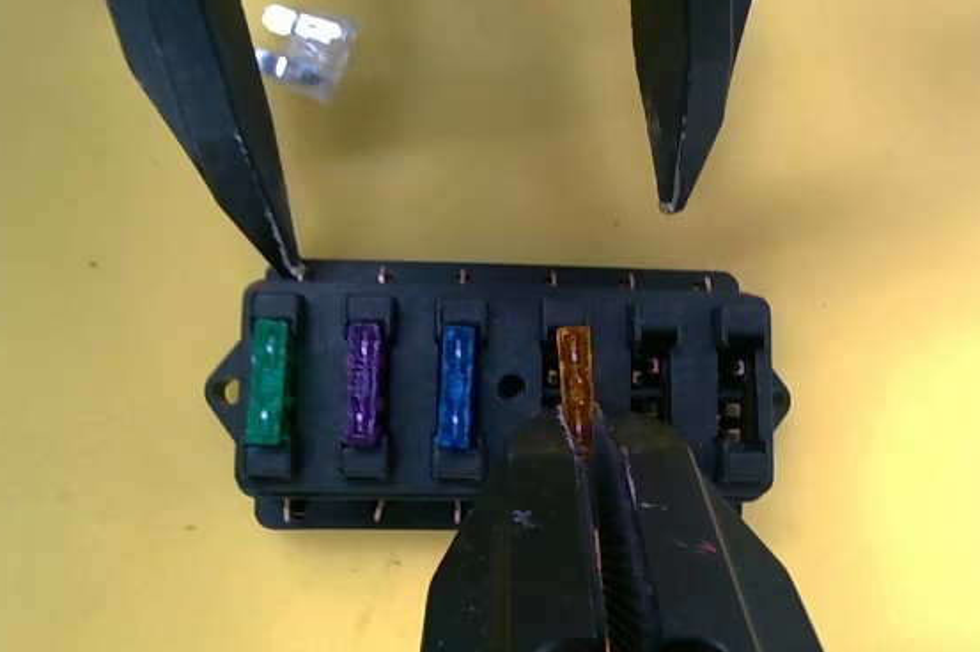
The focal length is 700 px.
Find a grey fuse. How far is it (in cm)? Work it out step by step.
Pixel: (302, 43)
Edges: (293, 86), (311, 13)
Size in the image = √((311 - 293)² + (86 - 13)²) = 75 px
Actual size ≈ 1.5 cm
Depth = focal length × actual size / size in the image = 700 × 1.5 / 75 = 14.0 cm
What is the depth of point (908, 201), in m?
0.150
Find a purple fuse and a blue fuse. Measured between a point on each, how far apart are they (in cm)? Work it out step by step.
Purple fuse: at (362, 385), depth ≈ 12.0 cm
Blue fuse: at (459, 381), depth ≈ 12.1 cm
Difference in the image plane ≈ 1.7 cm
Depth difference = 12.1 - 12.0 = 0.1 cm
Total distance = √(difference in the image plane² + depth difference²) = √(1.7² + 0.1²) = 1.7 cm
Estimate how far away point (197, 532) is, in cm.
13.6
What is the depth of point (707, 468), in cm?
12.7
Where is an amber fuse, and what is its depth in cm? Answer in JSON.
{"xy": [571, 364], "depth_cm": 11.7}
